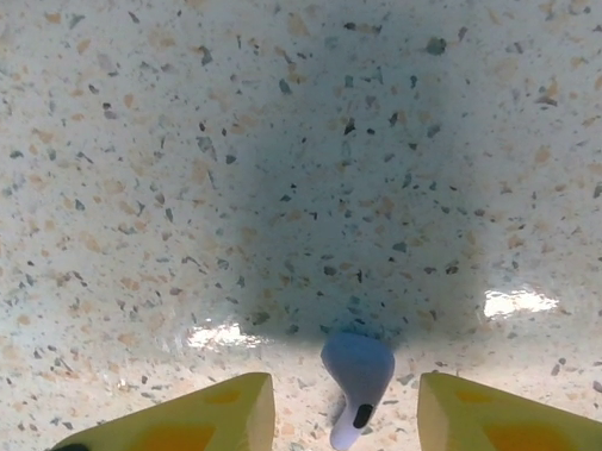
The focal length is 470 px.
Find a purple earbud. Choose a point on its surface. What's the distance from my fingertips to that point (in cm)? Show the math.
Where the fingertips would meet: pixel (346, 396), depth ≈ 9.3 cm
Purple earbud: pixel (358, 368), depth ≈ 10.4 cm
Ahead = object depth − fingertip depth = 10.4 − 9.3 = 1.1 cm
Right of the fingertips ≈ 0.3 cm
Down from the fingertips ≈ -0.2 cm
Straight-line distance = √(ahead² + right² + down²) = √(1.1² + 0.3² + (-0.2)²) = 1.2 cm
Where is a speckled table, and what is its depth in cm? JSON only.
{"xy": [196, 112], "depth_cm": 9.6}
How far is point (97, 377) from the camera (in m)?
0.12
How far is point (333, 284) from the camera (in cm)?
10.5
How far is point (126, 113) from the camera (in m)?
0.10
